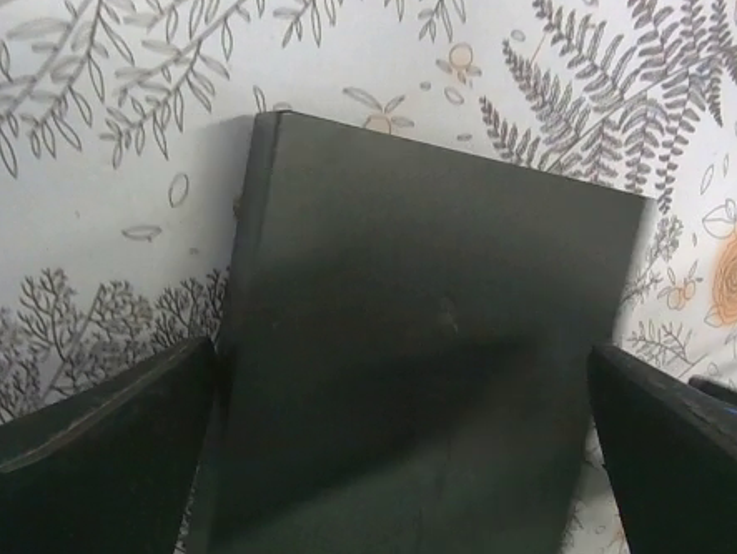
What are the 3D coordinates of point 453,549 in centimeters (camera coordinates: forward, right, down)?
(17.1, 2.3, 7.2)

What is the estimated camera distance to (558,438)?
0.585 ft

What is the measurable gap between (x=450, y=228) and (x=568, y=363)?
5.4 cm

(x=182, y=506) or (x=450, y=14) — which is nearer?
(x=182, y=506)

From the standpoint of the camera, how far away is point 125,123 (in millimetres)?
140

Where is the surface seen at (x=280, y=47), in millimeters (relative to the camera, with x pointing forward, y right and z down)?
(153, -20, -54)

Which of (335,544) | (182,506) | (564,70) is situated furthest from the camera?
(564,70)

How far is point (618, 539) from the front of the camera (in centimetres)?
27.6

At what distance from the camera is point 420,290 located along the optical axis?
0.15 meters

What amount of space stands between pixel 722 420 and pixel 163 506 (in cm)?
9.8

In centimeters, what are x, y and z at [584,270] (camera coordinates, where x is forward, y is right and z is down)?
(17.0, 5.8, -0.2)

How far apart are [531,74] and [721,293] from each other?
0.15 metres

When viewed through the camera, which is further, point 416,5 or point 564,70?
point 564,70

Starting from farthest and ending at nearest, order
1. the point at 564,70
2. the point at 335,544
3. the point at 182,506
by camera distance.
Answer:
the point at 564,70, the point at 335,544, the point at 182,506

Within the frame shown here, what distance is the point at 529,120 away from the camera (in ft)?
0.65

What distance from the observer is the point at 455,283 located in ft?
0.51

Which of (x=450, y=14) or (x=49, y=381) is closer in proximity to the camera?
(x=49, y=381)

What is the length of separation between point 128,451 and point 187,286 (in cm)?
5.3

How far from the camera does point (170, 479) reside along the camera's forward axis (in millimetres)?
126

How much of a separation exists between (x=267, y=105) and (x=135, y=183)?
3.5 cm

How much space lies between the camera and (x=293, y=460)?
0.485 ft

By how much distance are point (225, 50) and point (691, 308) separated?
21.7 cm

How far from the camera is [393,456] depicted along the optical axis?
0.518ft
